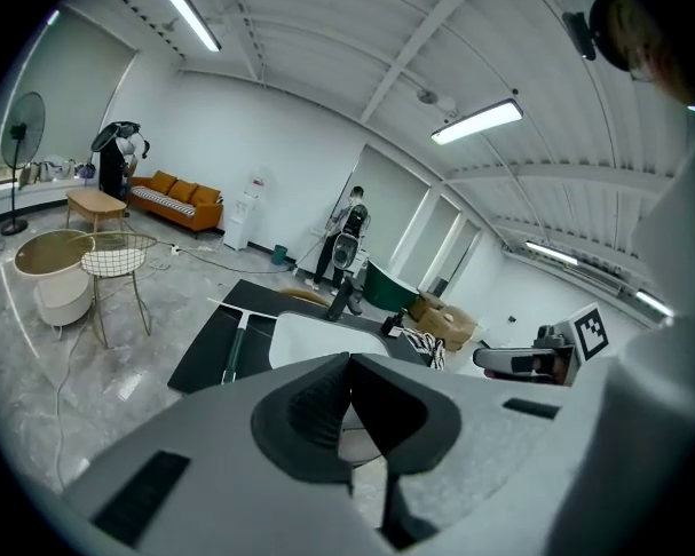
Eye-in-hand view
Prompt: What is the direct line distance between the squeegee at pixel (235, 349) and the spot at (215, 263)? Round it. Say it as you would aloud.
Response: one hundred ninety-nine centimetres

